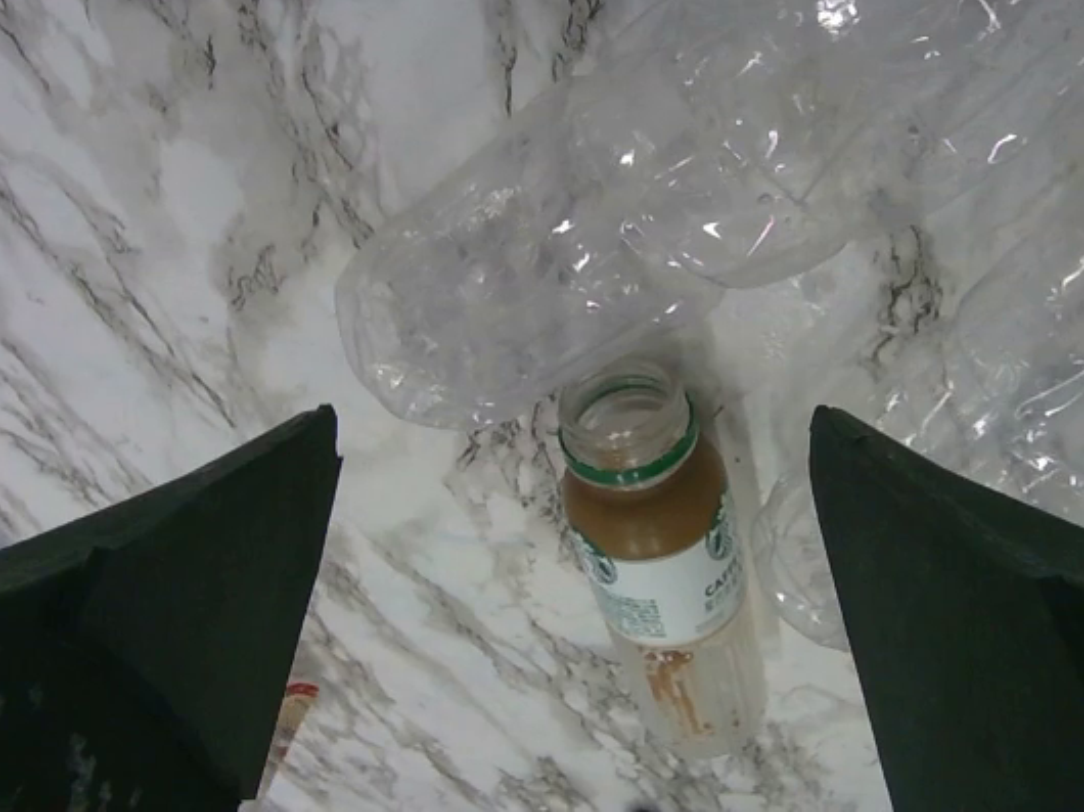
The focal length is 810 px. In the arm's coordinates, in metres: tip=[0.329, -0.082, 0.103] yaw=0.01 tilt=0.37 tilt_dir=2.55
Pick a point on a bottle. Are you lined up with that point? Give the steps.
Bottle: at (645, 485)
Going straight down, the gripper lands at: (683, 203)
Gap right in the picture ~ 0.002 m
Gap up in the picture ~ -0.067 m
Picture right, in the arm's axes = (cos(yaw), sin(yaw)) = (cos(0.01), sin(0.01)) = (1.000, 0.010)
Picture up, in the arm's axes = (-sin(yaw), cos(yaw)) = (-0.010, 1.000)
Move = gap right * picture right + gap up * picture up = 0.002 * (1.000, 0.010) + (-0.067) * (-0.010, 1.000) = (0.003, -0.067) m
New position = tip + move = (0.329, -0.082) + (0.003, -0.067) = (0.332, -0.149) m
Distance to move = sqrt(0.003**2 + (-0.067)**2) = 0.067 m
Lined up (within 0.02 m)? 0.067 >= 0.02, so no
